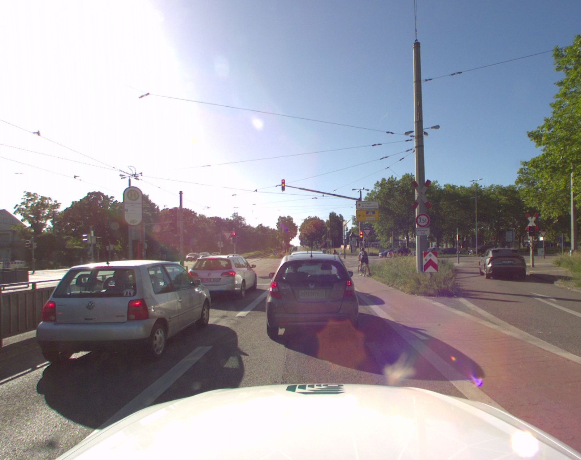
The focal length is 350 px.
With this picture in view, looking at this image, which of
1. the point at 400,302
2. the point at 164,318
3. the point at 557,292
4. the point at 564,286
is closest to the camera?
the point at 164,318

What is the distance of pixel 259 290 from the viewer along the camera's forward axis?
14.2 m

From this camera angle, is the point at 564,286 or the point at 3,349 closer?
the point at 3,349

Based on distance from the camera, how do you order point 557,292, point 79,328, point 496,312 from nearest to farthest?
1. point 79,328
2. point 496,312
3. point 557,292

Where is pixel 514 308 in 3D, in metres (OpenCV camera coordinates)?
(5.90, 2.03, 8.74)

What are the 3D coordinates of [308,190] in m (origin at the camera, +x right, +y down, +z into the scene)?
(1.58, -3.12, 28.33)

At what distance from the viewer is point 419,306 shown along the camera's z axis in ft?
30.7

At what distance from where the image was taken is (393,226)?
2894 inches

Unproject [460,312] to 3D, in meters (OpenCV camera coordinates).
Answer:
(4.24, 2.02, 8.33)

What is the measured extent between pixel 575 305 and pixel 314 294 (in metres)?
8.11

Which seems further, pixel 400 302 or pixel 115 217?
pixel 115 217

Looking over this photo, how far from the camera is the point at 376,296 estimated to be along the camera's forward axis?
11.6 metres

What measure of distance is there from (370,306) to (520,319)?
359 centimetres

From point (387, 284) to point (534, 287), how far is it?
5.90m

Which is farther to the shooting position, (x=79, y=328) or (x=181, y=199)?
(x=181, y=199)

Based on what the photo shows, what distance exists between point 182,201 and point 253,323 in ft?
28.6

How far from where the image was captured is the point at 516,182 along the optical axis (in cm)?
4731

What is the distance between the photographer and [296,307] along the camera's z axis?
5.93m

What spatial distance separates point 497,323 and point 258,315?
5.31 m

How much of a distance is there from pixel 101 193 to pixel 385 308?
71.5 m

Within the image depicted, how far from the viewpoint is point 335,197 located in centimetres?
2988

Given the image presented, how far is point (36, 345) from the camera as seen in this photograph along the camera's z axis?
5990 mm

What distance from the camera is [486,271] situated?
18.0m
